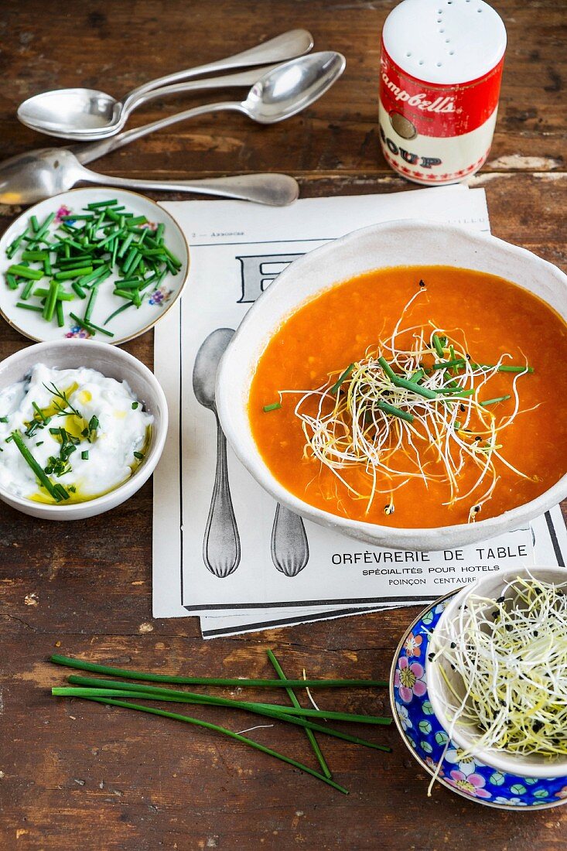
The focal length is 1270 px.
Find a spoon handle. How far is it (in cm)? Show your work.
Position in the image: (214, 186)
Edges: (78, 179), (298, 190)
Size in the image = √((298 - 78)² + (190 - 179)²) = 220 px
Actual size ≈ 12.6 cm
Depth = focal length × actual size / size in the image = 1270 × 12.6 / 220 = 72.7 cm
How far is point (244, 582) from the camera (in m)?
0.64
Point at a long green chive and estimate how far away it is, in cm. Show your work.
Position in the image: (205, 679)
Edges: (49, 658), (387, 684)
Size in the image = √((387 - 49)² + (684 - 658)²) = 339 px
Actual size ≈ 16.5 cm
Depth = focal length × actual size / size in the image = 1270 × 16.5 / 339 = 61.8 cm
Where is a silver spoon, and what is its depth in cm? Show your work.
Position in the image: (115, 111)
Edges: (25, 124), (312, 40)
Size in the image = √((312 - 25)² + (124 - 40)²) = 299 px
Actual size ≈ 17.5 cm
Depth = focal length × actual size / size in the image = 1270 × 17.5 / 299 = 74.3 cm
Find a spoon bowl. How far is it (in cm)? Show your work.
Position in the image: (293, 87)
Edges: (246, 113), (344, 57)
Size in the image = √((344 - 246)² + (113 - 57)²) = 113 px
Actual size ≈ 6.7 cm
Depth = focal length × actual size / size in the image = 1270 × 6.7 / 113 = 75.3 cm
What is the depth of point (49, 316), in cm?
69.1
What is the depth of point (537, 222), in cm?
71.6
